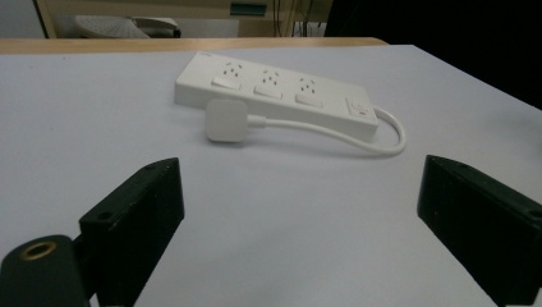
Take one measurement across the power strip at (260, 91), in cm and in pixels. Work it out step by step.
Actual span ≈ 21.0 cm
Edge pixels: (180, 75), (375, 114)
Span in the image = sqrt((375 - 180)^2 + (114 - 75)^2) = 199 px
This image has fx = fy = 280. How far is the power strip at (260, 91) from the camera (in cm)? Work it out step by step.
Distance from the camera = focal length * actual span / span in the image = 280 * 21.0 / 199 = 29.5 cm
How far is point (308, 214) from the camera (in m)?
0.213
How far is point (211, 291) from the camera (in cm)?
15.7
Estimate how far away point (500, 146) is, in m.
0.360
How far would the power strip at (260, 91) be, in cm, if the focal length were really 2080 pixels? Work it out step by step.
Distance from the camera = focal length * actual span / span in the image = 2080 * 21.0 / 199 = 219.5 cm
